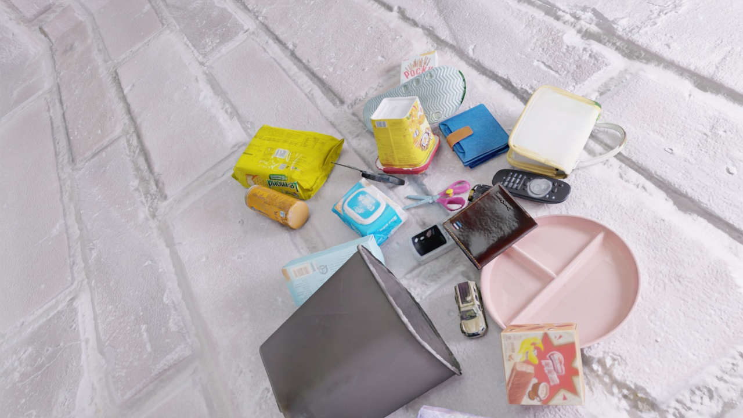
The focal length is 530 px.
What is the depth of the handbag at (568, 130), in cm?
93.9
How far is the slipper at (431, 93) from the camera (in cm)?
111.0
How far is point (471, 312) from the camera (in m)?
0.81
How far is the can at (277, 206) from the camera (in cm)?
111.5
